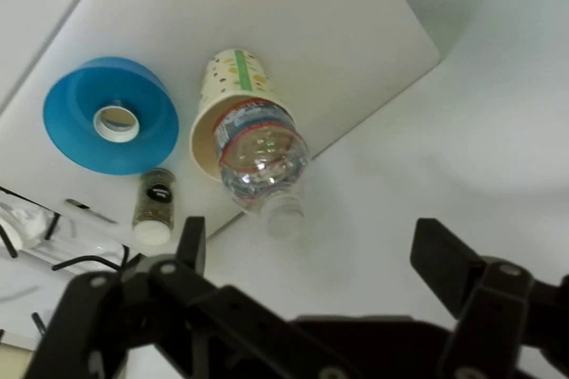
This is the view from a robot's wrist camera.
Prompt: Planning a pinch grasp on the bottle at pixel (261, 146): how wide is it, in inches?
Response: approximately 2.2 inches

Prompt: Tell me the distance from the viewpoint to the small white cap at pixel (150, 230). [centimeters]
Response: approximately 39.9 centimeters

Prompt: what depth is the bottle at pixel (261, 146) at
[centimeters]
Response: approximately 23.7 centimeters

